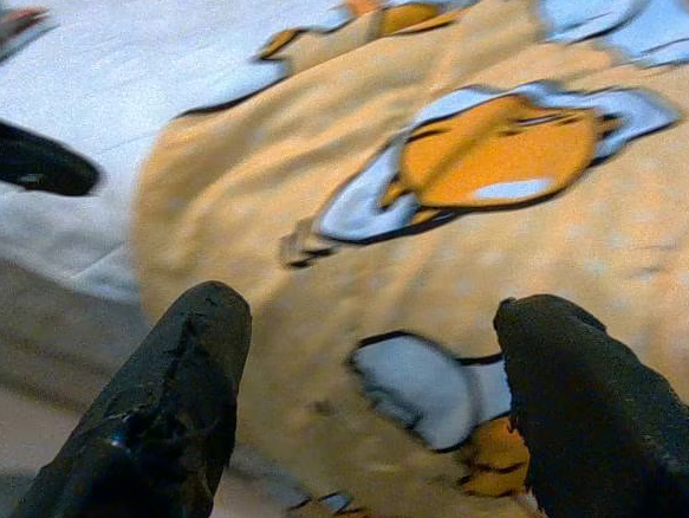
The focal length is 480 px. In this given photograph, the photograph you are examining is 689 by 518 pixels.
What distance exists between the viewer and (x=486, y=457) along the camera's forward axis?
0.353m

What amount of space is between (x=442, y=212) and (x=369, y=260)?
5.8cm

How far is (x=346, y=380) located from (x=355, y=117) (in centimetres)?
19.8

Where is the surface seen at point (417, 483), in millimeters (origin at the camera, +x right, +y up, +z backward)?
(60, -186, -395)

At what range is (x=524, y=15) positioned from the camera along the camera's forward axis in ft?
1.446

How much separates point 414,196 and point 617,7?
0.304 m

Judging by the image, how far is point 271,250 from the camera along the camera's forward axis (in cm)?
34.7

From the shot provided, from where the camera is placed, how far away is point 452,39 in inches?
15.97

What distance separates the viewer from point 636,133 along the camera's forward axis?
0.331 m

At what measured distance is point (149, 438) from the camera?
0.060m

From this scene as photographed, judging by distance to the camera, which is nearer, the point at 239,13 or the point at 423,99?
the point at 423,99

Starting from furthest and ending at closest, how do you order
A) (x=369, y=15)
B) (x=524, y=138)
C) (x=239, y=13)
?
1. (x=239, y=13)
2. (x=369, y=15)
3. (x=524, y=138)

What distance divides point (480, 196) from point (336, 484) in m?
0.280

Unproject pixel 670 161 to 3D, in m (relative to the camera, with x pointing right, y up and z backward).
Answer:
(0.213, 0.064, -0.315)

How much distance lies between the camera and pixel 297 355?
0.364m

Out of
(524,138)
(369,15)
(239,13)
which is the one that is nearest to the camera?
(524,138)

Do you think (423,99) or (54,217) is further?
(54,217)

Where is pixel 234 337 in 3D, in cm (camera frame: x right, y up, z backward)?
(-2.1, -1.5, -9.2)

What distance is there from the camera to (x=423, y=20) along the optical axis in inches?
17.06

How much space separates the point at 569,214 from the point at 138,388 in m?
0.294

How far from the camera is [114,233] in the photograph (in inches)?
17.71

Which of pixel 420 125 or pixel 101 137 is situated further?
pixel 101 137

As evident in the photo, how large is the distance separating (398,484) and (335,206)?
0.792 ft
